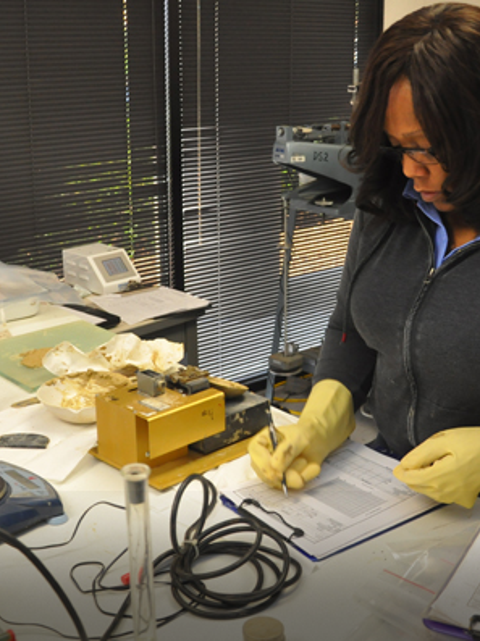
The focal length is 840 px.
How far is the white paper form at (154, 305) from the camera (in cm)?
257.7
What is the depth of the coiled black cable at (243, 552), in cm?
111.9
